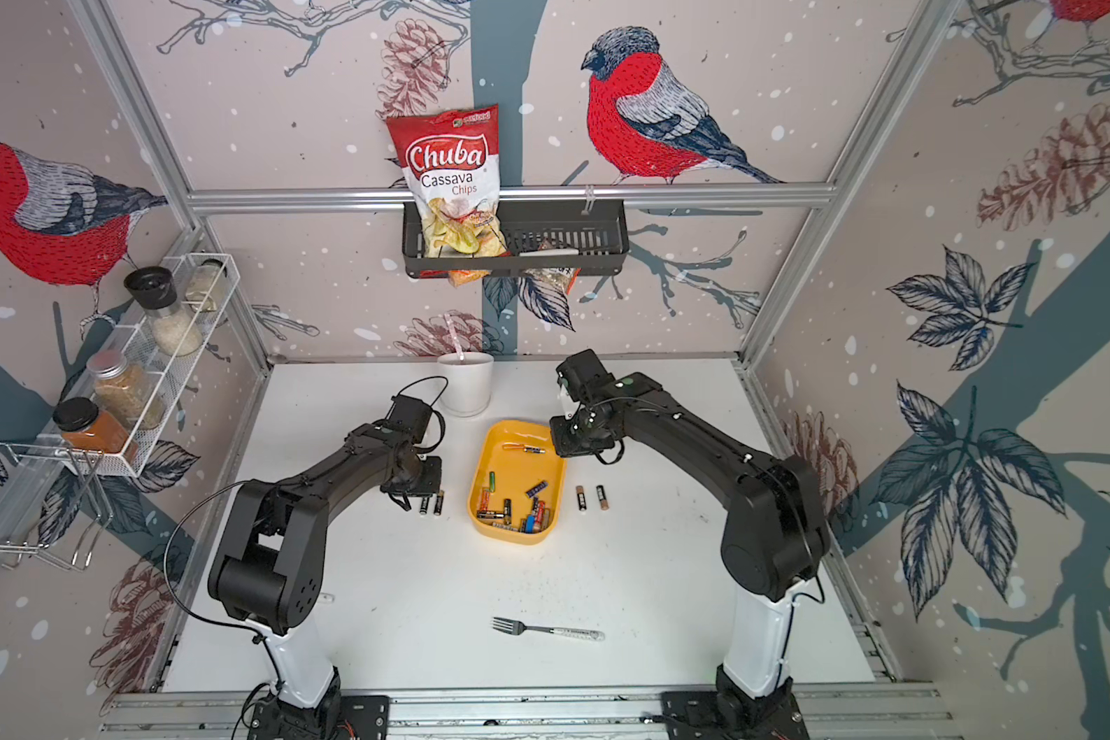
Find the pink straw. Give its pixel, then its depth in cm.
(456, 343), 110.0 cm
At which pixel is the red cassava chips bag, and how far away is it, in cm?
(458, 194), 86.0 cm
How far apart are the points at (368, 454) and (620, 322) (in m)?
0.798
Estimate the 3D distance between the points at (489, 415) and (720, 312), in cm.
60.8
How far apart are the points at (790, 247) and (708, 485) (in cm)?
75.0
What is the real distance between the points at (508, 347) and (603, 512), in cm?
48.3
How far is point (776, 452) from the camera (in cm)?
108.3
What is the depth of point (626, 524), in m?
0.968
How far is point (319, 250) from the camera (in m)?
1.073
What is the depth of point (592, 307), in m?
1.199
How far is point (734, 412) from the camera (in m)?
1.131
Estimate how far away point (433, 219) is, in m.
0.898
